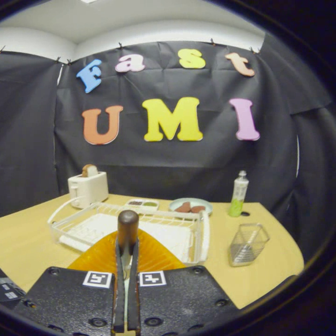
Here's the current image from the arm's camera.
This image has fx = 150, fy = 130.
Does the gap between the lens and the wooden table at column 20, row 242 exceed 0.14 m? Yes.
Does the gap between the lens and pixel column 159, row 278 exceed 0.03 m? Yes.
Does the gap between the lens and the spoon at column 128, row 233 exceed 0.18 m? No.
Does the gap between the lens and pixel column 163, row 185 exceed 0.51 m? Yes.
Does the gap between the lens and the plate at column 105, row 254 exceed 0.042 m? Yes.
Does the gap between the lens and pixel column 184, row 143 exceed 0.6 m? Yes.
